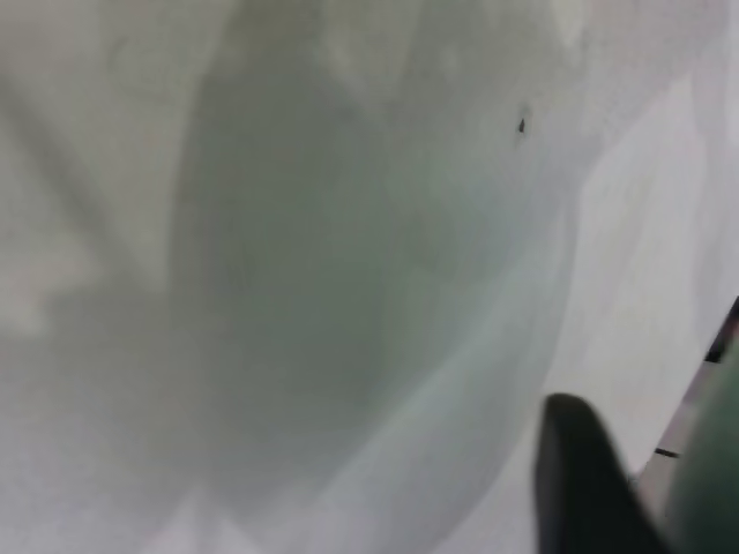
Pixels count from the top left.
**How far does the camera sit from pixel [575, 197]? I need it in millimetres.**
about 296 millimetres

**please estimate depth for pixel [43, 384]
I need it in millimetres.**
about 125 millimetres

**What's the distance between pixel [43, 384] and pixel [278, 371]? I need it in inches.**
about 2.3 inches

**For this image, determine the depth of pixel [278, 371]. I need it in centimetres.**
about 17.2 centimetres

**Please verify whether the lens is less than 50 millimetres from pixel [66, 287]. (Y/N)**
N

